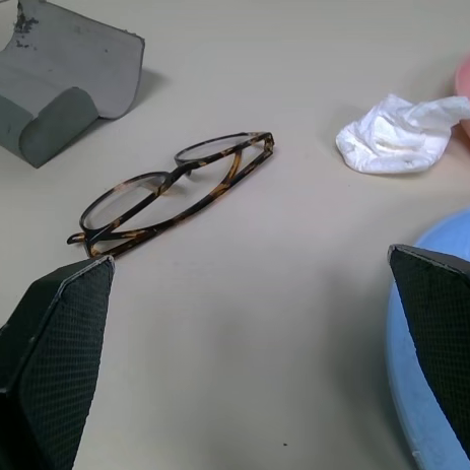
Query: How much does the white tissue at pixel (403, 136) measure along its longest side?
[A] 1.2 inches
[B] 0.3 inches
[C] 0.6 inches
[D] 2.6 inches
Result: D
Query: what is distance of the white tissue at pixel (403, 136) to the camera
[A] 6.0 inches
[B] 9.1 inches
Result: B
